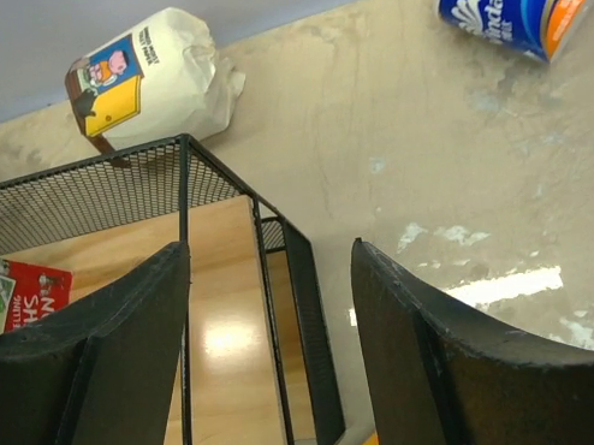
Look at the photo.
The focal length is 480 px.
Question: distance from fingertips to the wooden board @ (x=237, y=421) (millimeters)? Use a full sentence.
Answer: The separation between the fingertips and the wooden board @ (x=237, y=421) measures 134 millimeters.

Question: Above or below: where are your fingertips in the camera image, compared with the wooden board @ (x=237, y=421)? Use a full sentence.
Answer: The fingertips appear above the wooden board @ (x=237, y=421) in the camera image.

